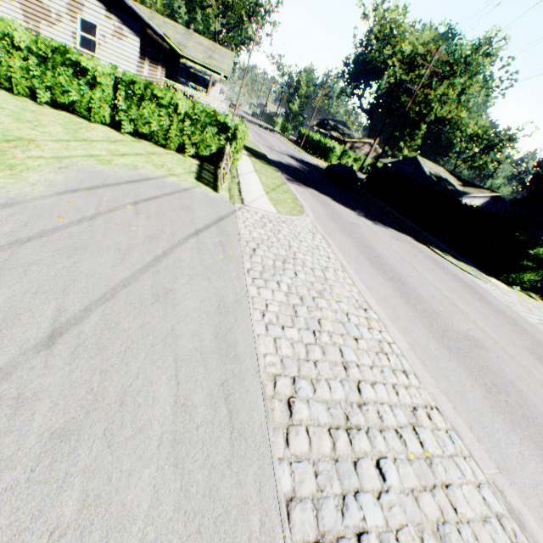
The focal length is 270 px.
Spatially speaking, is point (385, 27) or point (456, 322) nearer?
point (456, 322)

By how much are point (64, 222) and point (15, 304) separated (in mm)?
2250

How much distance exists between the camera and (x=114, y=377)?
9.96ft

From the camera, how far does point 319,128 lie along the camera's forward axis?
2569 inches

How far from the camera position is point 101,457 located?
7.93 feet

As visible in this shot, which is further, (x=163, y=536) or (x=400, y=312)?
(x=400, y=312)

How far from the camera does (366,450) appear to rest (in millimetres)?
3398

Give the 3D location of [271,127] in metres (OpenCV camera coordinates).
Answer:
(0.12, -40.92, 77.25)

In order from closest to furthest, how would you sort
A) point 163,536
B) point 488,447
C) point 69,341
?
point 163,536
point 69,341
point 488,447

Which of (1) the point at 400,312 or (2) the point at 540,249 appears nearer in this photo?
(1) the point at 400,312

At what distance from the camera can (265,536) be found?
7.86ft

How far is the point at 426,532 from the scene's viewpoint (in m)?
2.86

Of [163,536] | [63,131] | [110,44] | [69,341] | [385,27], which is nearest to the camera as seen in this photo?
[163,536]

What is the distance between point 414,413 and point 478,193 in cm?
4213

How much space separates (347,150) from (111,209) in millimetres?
58596

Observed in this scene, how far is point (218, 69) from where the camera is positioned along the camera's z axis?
24688 mm

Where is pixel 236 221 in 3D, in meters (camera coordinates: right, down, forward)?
(-1.07, -1.51, 8.25)

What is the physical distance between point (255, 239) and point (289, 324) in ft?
10.9

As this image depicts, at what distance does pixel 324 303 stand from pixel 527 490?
4.08m

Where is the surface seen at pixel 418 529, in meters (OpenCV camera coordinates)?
(1.55, 2.72, 2.85)

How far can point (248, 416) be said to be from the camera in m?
3.26

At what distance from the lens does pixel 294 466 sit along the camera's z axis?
297 cm

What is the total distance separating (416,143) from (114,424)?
87.7 m
